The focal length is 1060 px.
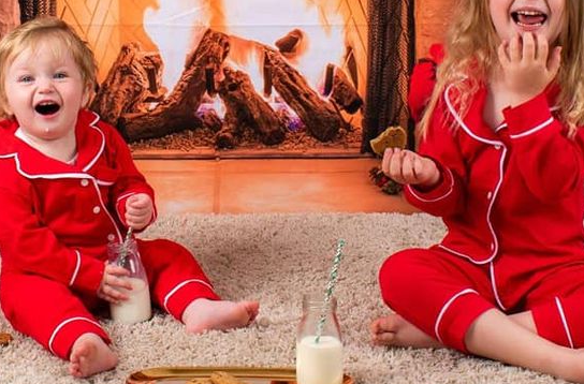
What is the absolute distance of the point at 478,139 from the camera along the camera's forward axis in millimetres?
1735

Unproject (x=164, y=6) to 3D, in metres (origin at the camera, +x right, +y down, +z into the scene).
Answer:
(-0.37, -0.55, 3.08)

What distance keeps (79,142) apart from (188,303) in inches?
13.9

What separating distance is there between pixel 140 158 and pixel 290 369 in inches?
62.4

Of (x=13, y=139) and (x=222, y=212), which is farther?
(x=222, y=212)

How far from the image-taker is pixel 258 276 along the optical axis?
219cm

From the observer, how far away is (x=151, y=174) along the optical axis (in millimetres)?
3036

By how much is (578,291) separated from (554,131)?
0.26 metres

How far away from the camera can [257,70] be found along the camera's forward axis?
313 centimetres

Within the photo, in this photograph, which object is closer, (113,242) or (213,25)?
(113,242)

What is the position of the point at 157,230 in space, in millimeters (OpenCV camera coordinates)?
(-327, 92, 2559)

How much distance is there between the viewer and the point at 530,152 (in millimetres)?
1612

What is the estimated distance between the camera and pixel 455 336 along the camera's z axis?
1.66m

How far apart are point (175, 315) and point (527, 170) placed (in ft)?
2.22

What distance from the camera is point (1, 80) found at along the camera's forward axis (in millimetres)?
1870

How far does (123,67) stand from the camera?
10.2 feet

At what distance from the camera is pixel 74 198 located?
1870 millimetres

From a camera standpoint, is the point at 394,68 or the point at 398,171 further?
the point at 394,68

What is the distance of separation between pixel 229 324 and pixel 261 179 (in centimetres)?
122

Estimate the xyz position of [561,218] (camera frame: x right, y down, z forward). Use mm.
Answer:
(442, 43, 1746)

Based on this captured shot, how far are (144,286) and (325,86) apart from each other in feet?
4.61
